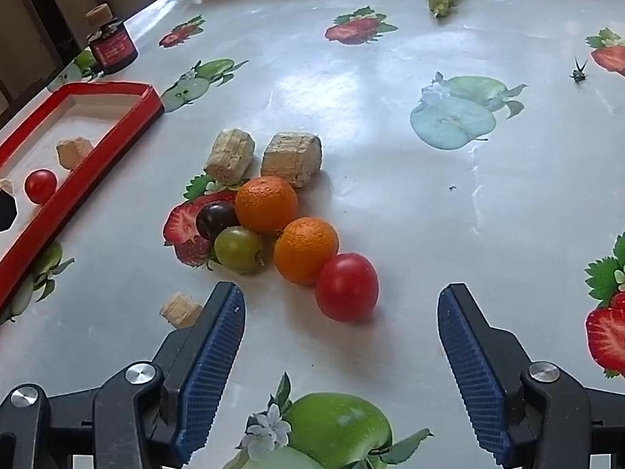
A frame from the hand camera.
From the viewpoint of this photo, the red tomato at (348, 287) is 18.6 centimetres away.
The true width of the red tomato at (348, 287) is 3.0 centimetres.
